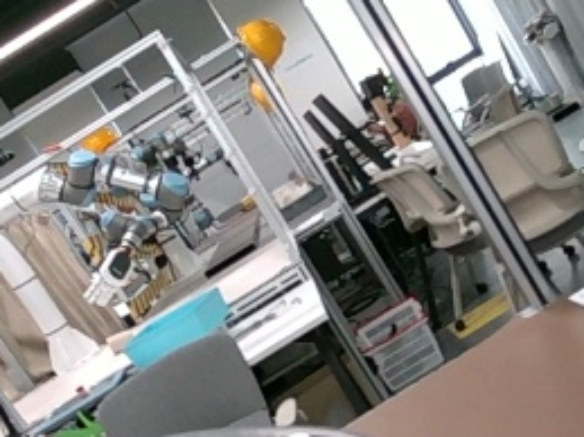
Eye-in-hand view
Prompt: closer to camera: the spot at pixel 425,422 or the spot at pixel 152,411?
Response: The spot at pixel 425,422

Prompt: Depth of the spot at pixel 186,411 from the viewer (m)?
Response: 2.28 meters

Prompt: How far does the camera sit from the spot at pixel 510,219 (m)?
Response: 1.37 meters

